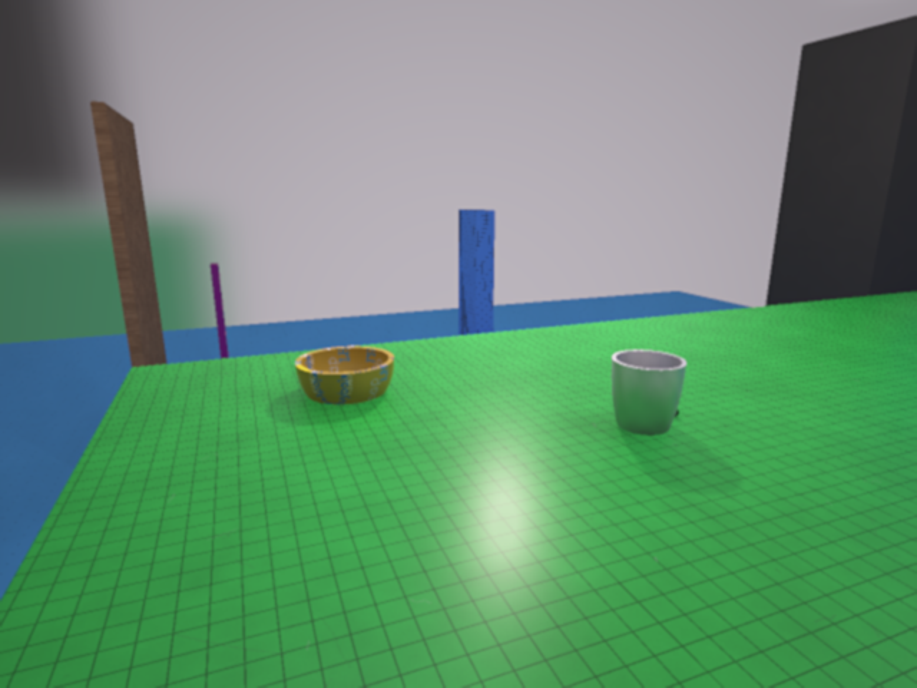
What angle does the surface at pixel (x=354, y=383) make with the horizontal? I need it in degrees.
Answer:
82°
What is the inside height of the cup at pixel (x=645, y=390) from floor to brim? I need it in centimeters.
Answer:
5.0 cm
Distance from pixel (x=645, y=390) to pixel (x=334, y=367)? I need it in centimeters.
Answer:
29.4 cm
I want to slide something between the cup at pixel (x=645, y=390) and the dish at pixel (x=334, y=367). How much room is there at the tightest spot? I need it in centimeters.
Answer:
19.1 cm
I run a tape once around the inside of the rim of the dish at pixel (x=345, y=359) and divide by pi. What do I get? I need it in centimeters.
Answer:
8.0 cm
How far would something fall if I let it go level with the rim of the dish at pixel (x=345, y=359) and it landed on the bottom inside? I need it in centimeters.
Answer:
2.3 cm
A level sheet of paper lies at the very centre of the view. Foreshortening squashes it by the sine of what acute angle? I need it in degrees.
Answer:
15°
